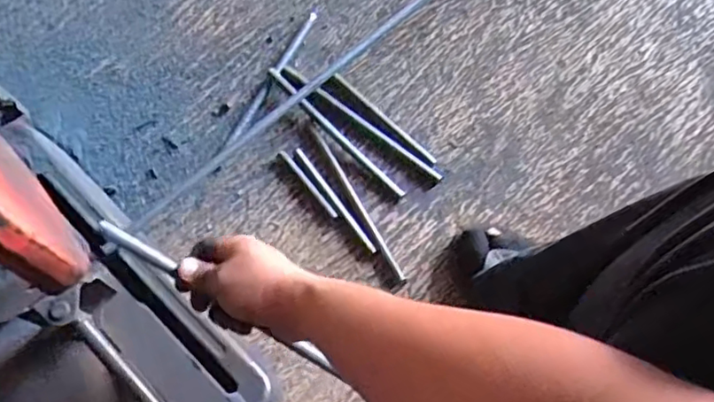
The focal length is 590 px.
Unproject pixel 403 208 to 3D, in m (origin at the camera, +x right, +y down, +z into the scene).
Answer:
(0.057, 0.009, 0.726)

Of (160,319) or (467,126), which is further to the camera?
(467,126)

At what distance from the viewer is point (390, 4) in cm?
83.6

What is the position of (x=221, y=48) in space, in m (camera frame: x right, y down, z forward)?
(-0.185, -0.208, 0.810)

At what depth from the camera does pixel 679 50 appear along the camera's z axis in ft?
2.704

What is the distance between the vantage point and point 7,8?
0.823 metres

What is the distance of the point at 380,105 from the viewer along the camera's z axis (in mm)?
777

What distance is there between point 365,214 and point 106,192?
1.044 ft

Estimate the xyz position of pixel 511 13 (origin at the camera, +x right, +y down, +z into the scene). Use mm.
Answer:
(218, -264, 838)

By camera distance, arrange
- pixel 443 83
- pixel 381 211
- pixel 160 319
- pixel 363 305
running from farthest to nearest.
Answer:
pixel 443 83 > pixel 381 211 > pixel 160 319 > pixel 363 305

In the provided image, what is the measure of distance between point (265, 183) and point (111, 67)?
27.2 centimetres

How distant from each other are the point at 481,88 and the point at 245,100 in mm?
314

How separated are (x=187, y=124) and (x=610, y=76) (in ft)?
1.868

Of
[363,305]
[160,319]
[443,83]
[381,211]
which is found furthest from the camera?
[443,83]

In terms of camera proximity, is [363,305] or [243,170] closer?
[363,305]

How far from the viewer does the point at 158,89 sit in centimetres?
78.6

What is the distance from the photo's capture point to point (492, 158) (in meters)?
0.758

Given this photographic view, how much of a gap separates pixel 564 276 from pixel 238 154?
1.477 feet

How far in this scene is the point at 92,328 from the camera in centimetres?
56.6

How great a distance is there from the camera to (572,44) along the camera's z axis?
2.686 feet

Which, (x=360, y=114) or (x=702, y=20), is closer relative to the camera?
(x=360, y=114)

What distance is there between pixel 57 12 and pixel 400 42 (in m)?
0.479

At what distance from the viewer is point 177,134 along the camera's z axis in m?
0.760
